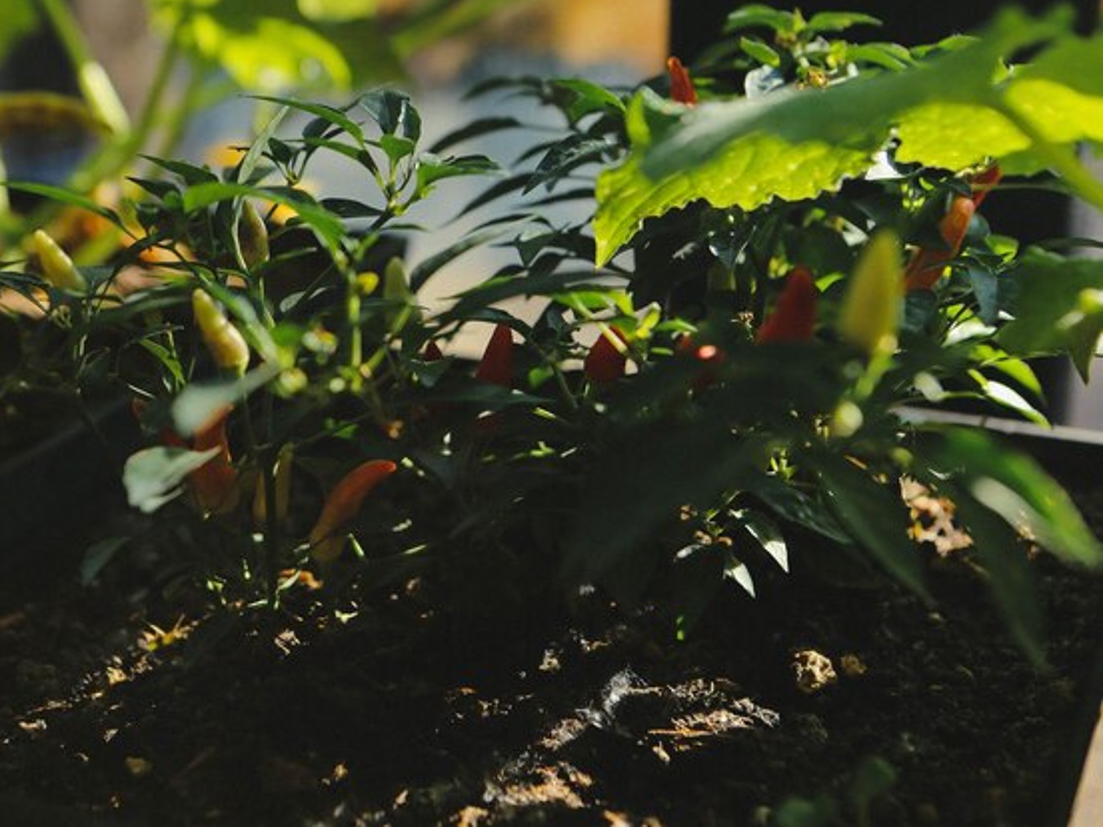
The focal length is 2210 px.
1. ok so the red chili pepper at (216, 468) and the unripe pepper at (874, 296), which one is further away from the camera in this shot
The red chili pepper, by depth.
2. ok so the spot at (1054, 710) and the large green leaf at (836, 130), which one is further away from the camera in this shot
The spot at (1054, 710), by depth.
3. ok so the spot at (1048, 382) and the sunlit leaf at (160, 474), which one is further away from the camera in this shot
The spot at (1048, 382), by depth.
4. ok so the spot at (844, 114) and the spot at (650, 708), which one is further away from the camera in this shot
The spot at (650, 708), by depth.
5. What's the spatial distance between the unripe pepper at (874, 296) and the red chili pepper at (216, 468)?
That's roughly 0.299 meters.
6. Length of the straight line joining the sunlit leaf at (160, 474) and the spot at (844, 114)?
About 0.254 meters, straight-line.
